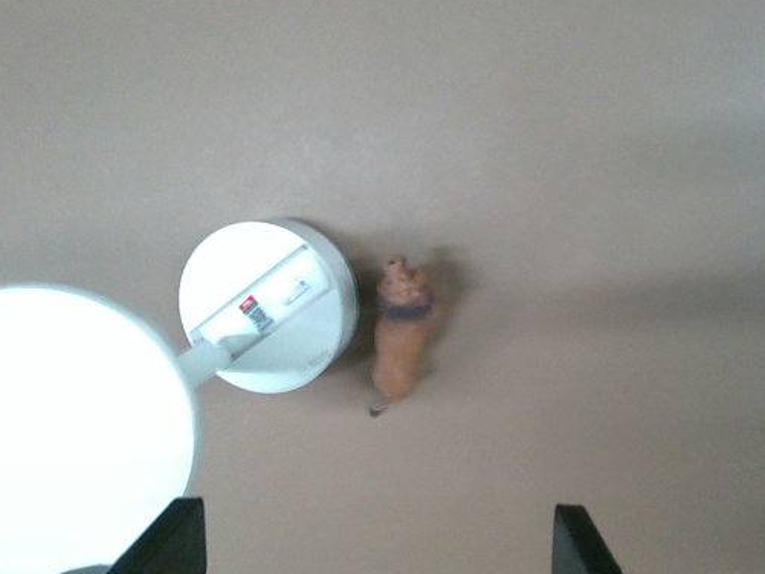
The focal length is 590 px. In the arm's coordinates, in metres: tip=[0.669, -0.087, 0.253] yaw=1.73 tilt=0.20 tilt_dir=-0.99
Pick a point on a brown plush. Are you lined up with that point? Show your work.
Brown plush: pixel (406, 307)
Going straight down, the gripper lands at: (467, 342)
Gap right in the picture ~ -0.027 m
Gap up in the picture ~ 0.036 m
Picture right, in the arm's axes = (cos(yaw), sin(yaw)) = (cos(1.73), sin(1.73)) = (-0.159, 0.987)
Picture up, in the arm's axes = (-sin(yaw), cos(yaw)) = (-0.987, -0.159)
Move = gap right * picture right + gap up * picture up = -0.027 * (-0.159, 0.987) + 0.036 * (-0.987, -0.159) = (-0.031, -0.032) m
Target = tip + move = (0.669, -0.087) + (-0.031, -0.032) = (0.638, -0.119) m
Length of the move = sqrt((-0.031)**2 + (-0.032)**2) = 0.045 m
Lined up (within 0.02 m)? 0.045 >= 0.02, so no
